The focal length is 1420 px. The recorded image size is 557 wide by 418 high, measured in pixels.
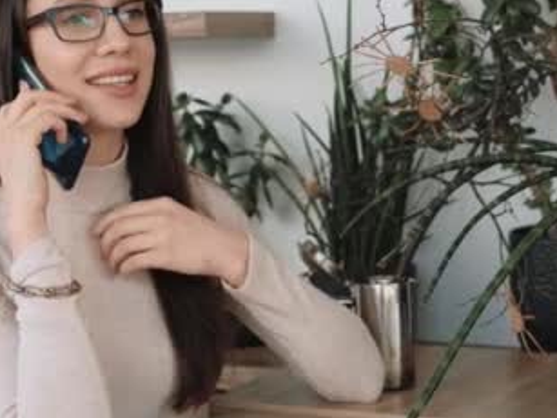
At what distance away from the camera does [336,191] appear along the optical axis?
212 cm

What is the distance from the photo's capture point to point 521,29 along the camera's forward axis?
1997 mm

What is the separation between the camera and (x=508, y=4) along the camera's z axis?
1.99 meters

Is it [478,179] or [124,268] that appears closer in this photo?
[124,268]

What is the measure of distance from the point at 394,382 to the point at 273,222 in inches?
27.2

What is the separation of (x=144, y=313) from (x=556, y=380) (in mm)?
544

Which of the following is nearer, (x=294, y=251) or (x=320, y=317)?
(x=320, y=317)

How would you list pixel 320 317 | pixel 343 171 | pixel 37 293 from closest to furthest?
1. pixel 37 293
2. pixel 320 317
3. pixel 343 171

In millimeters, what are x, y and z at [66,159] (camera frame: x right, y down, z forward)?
(-244, -57, 1624)

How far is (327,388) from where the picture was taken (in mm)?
1755

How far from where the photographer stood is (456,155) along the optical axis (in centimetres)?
227

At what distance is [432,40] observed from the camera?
2.06 m

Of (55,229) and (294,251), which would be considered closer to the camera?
(55,229)

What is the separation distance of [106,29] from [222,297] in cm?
38

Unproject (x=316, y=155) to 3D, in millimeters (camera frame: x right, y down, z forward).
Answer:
(65, -92, 2432)

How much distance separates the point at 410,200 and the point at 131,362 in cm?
79

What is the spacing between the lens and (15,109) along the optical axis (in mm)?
1581

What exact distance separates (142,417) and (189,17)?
79 cm

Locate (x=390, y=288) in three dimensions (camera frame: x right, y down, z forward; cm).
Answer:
(15, 10, 186)

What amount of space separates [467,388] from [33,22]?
71 cm

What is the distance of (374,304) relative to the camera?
1868 mm

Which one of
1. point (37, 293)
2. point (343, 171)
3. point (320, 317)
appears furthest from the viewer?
point (343, 171)

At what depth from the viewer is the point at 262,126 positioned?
242 cm
